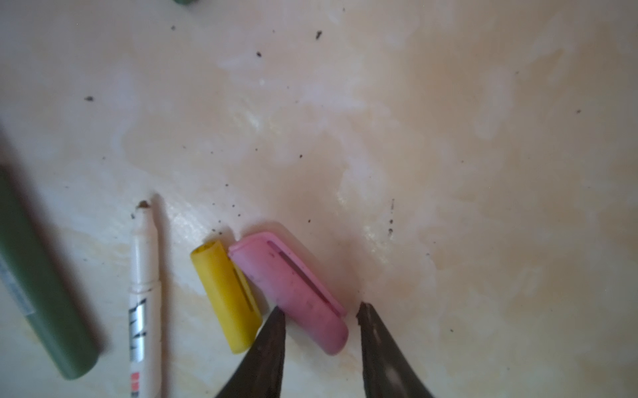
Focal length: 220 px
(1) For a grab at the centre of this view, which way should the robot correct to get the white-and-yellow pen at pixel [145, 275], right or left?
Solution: left
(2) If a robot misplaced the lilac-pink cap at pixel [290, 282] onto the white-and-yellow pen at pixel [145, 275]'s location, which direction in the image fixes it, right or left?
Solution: right
